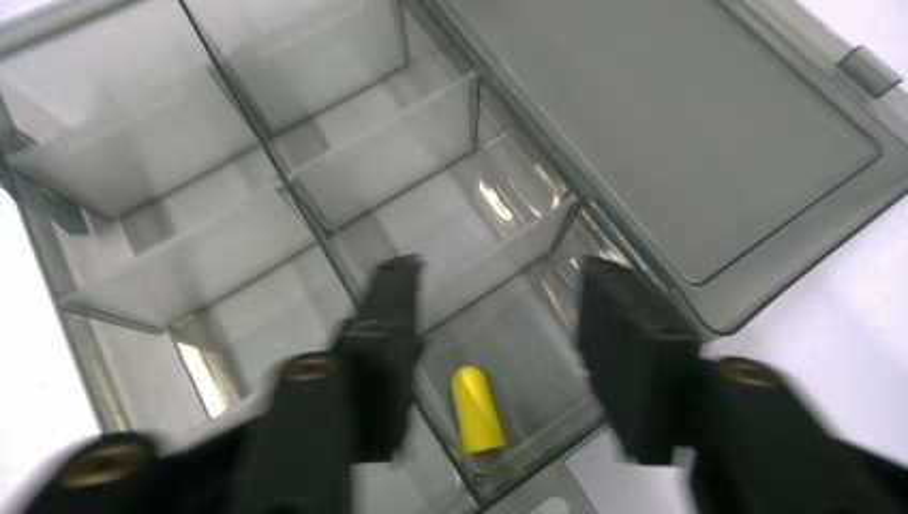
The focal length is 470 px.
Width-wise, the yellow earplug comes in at 1.1cm.
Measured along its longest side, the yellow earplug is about 2.3cm.
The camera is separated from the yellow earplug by 13.2cm.
